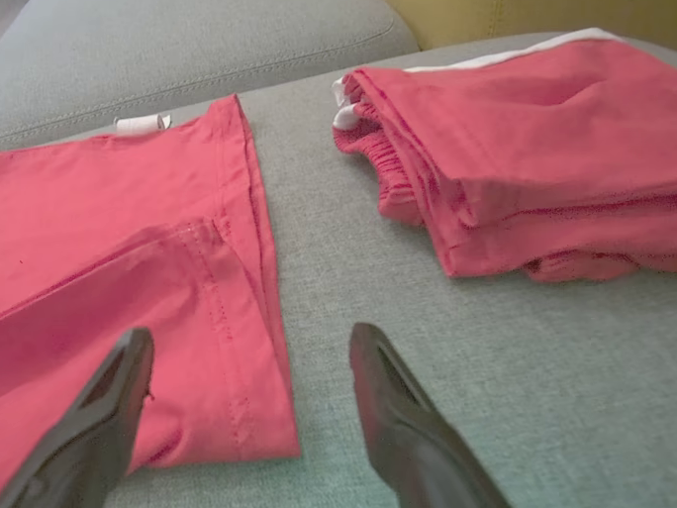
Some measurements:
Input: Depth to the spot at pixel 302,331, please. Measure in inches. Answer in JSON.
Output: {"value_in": 6.7}
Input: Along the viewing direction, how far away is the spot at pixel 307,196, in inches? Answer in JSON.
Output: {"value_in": 9.1}
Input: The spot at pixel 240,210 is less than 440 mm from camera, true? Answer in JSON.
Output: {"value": true}
